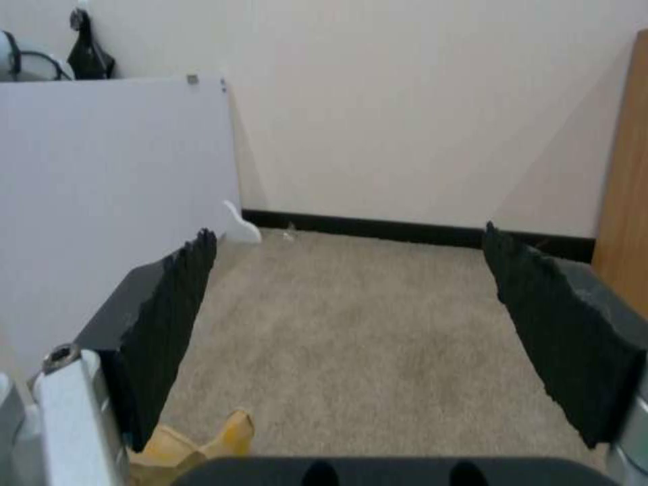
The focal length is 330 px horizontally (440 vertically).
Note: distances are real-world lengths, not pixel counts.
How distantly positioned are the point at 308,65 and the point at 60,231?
70.5 centimetres

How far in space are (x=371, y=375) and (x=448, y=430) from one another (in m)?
0.147

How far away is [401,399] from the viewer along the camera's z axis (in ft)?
1.814

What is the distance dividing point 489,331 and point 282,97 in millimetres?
780

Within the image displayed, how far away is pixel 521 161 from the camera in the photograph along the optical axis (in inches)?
34.70

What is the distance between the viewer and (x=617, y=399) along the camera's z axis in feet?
0.241

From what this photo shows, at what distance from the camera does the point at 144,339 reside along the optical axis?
77 millimetres

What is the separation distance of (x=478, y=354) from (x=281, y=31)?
2.806 ft

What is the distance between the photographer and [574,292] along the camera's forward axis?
8.3 centimetres

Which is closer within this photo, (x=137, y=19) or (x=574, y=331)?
(x=574, y=331)

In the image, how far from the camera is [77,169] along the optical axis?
2.179ft

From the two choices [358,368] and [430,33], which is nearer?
[358,368]

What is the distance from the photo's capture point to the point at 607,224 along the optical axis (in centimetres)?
80.2

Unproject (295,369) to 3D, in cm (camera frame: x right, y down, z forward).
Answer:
(-5.7, 18.5, 62.2)

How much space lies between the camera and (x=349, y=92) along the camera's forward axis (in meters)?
0.983

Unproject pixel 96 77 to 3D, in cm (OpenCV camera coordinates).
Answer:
(-87.7, -46.2, 125.2)

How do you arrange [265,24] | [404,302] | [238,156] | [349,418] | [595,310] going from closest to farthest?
[595,310] < [349,418] < [404,302] < [265,24] < [238,156]

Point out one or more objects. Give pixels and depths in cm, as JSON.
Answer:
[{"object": "brown scrap", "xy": [167, 447], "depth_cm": 42.6}]
